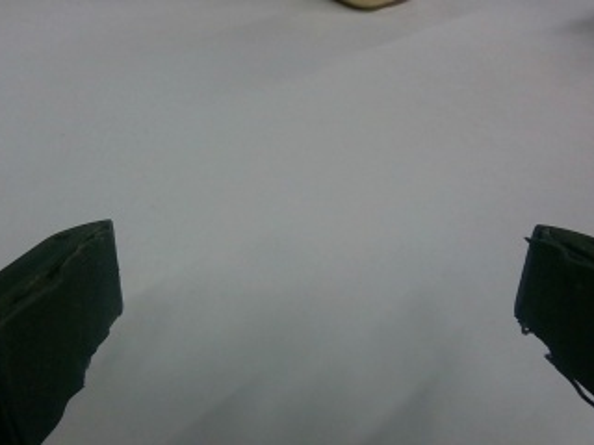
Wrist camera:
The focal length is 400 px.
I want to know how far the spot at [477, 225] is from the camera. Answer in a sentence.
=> The scene depth at the spot at [477, 225] is 186 mm.
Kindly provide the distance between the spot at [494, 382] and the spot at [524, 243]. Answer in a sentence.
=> Between the spot at [494, 382] and the spot at [524, 243], the distance is 72 mm.
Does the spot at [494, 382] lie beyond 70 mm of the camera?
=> Yes
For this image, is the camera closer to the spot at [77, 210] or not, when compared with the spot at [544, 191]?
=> Yes
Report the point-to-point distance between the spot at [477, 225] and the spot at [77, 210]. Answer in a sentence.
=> From the spot at [477, 225] to the spot at [77, 210] it is 178 mm.
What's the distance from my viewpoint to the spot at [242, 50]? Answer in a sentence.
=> The spot at [242, 50] sits 281 mm from the camera.
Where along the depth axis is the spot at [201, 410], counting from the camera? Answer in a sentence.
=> The estimated depth of the spot at [201, 410] from the camera is 121 mm.
